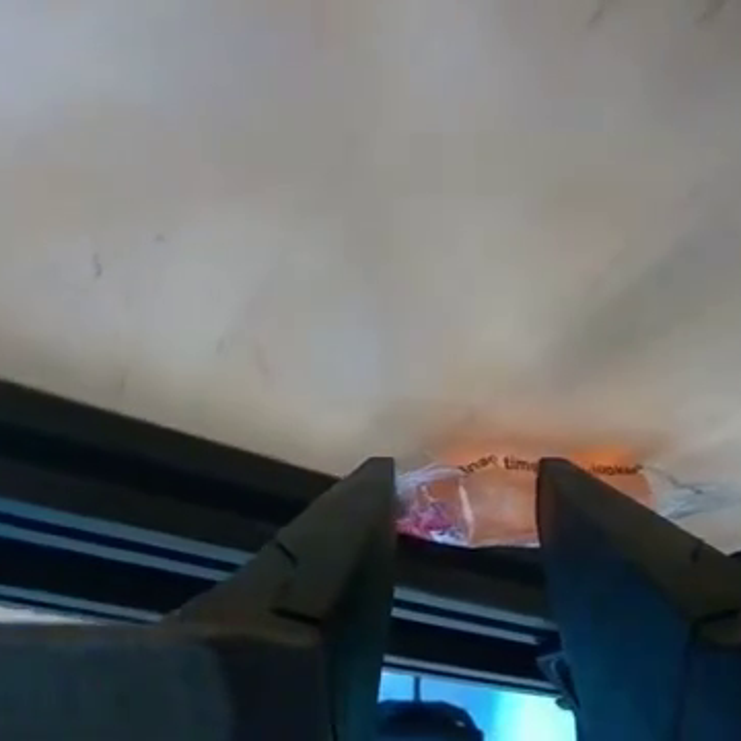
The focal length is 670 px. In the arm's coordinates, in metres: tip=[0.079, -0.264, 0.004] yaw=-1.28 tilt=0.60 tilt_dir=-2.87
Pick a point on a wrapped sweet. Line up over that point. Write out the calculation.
Wrapped sweet: pixel (472, 501)
Where the gripper would land: (471, 408)
Error right in the image ~ 0.000 m
Error up in the image ~ -0.008 m
Image right, in the arm's axes = (cos(yaw), sin(yaw)) = (cos(-1.28), sin(-1.28)) = (0.287, -0.958)
Image up, in the arm's axes = (-sin(yaw), cos(yaw)) = (0.958, 0.287)
Move = error right * image right + error up * image up = 0.000 * (0.287, -0.958) + (-0.008) * (0.958, 0.287) = (-0.008, -0.002) m
Goal = tip + move = (0.079, -0.264) + (-0.008, -0.002) = (0.071, -0.266) m
Distance to move = sqrt((-0.008)**2 + (-0.002)**2) = 0.008 m
Already lined up (within 0.02 m)? 0.008 < 0.02, so yes
